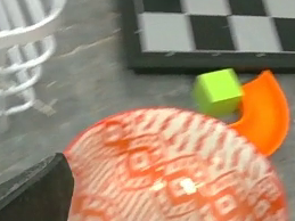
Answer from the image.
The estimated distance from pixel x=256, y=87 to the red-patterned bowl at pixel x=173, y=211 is 13 cm.
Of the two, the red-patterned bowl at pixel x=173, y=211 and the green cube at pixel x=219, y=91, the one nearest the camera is the red-patterned bowl.
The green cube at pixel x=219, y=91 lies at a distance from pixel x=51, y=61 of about 12 cm.
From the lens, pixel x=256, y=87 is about 36 cm away.
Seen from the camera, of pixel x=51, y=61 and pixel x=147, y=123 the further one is pixel x=51, y=61.
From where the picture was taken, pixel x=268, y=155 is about 35 cm away.
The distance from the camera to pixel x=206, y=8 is 38 cm.
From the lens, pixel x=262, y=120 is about 35 cm away.
